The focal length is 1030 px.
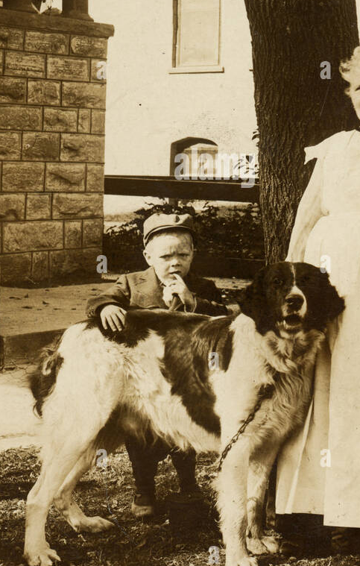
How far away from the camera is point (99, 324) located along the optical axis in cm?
415

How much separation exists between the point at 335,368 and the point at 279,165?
1015 mm

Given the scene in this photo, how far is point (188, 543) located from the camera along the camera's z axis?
4.26 metres

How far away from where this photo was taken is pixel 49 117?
5817mm

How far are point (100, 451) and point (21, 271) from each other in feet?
5.54

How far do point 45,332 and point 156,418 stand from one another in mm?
905

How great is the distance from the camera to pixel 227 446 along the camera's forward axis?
4.04m

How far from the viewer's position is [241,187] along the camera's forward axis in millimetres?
5018

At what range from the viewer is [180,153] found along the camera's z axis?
5971 millimetres

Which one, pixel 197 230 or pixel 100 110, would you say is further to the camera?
pixel 100 110

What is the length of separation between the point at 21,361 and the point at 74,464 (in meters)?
1.04

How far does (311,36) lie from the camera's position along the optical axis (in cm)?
442

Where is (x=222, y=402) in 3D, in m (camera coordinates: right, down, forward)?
(0.17, 0.46, 4.03)

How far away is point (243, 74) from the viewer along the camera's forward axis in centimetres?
592

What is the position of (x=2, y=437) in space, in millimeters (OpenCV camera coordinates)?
(-776, 672, 4596)

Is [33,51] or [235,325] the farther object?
[33,51]

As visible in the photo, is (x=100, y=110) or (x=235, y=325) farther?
(x=100, y=110)

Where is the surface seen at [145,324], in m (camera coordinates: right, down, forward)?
(-0.14, 0.16, 4.13)

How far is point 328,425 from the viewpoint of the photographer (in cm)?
406

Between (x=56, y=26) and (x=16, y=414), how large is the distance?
2407 millimetres

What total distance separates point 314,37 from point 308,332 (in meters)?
1.36
